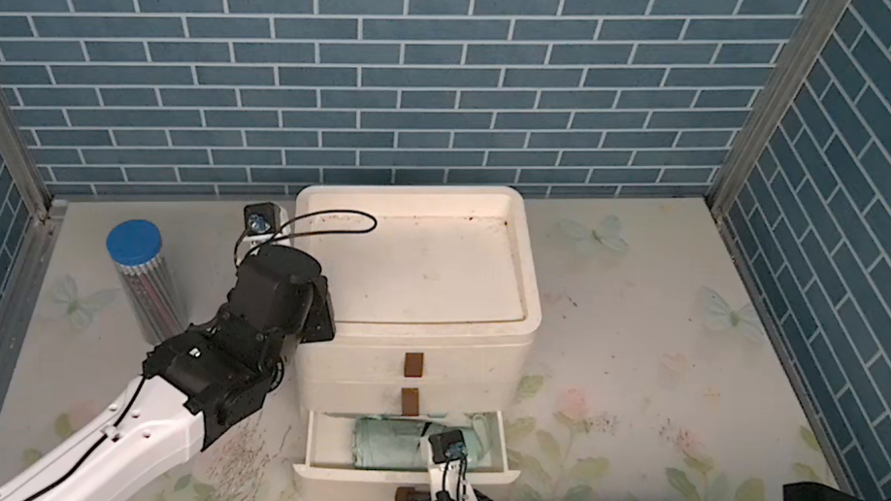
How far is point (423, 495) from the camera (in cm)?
79.3
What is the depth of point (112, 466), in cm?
48.7
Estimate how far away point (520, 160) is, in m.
1.213
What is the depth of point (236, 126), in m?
1.159
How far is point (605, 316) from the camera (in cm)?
108.8
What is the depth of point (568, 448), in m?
0.952
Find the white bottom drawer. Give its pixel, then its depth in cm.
(332, 445), 94.2 cm
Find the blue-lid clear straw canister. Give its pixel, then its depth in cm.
(136, 244), 90.3 cm
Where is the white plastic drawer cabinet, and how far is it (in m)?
(434, 287), 0.814 m
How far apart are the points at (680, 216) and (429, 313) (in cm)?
67.1
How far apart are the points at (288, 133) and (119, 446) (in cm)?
75.7
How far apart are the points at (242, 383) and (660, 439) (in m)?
0.655
